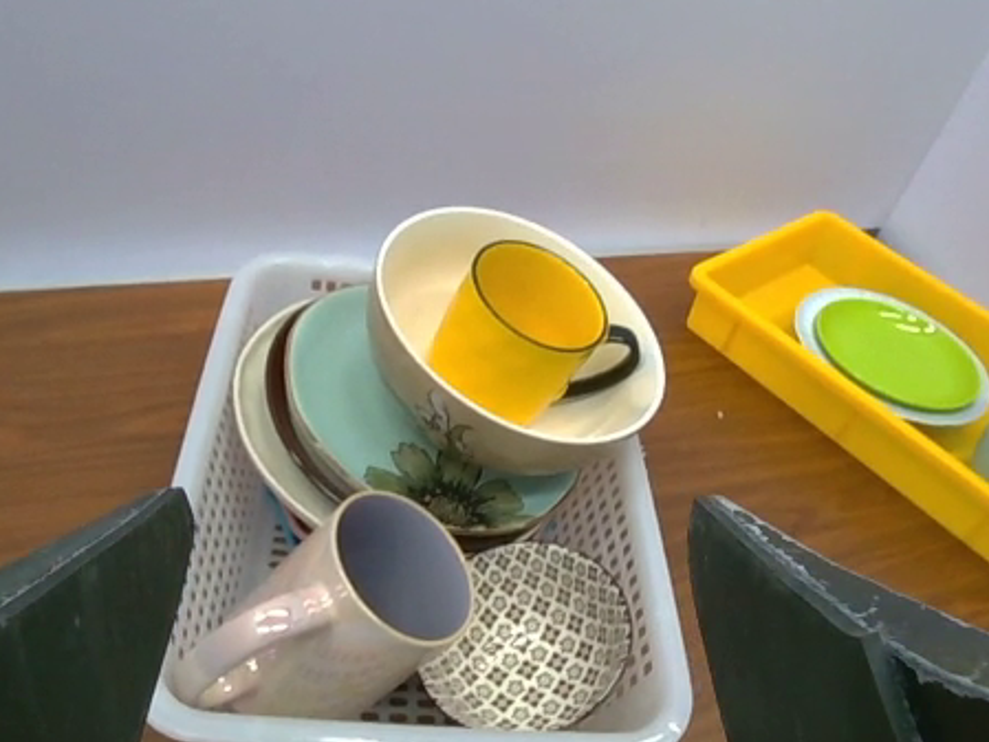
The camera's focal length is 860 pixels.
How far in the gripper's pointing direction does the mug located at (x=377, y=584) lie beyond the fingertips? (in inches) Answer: 5.1 in
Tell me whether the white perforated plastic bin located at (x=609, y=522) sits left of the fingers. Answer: No
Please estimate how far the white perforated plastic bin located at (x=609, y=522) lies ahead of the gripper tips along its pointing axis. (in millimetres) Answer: 194 mm
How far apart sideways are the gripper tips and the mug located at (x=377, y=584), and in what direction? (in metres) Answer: Left 0.045 m
